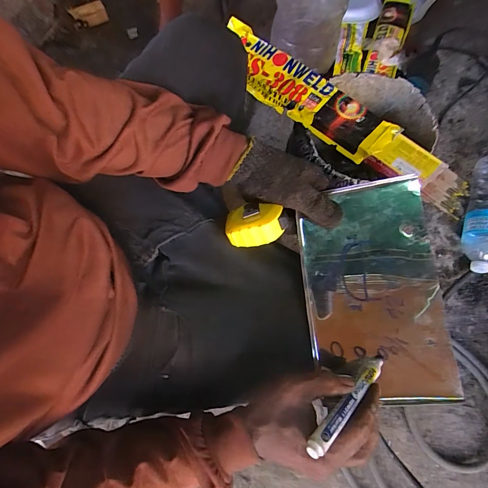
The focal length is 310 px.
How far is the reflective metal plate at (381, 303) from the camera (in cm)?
34.5
